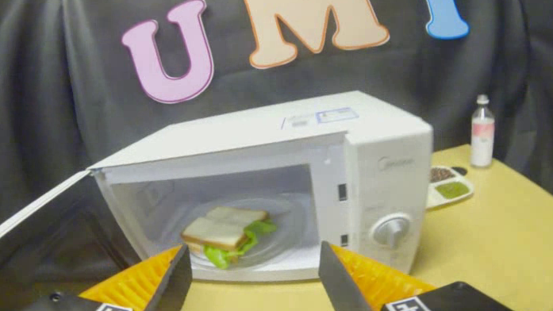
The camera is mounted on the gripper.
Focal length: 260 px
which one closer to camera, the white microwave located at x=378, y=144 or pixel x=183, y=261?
pixel x=183, y=261
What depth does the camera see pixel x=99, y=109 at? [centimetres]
67.7 cm
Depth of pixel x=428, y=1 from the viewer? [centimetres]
47.6 cm
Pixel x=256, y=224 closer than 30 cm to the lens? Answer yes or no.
no
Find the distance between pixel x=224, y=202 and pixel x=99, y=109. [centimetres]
56.6 cm
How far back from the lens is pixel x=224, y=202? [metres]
0.534 m
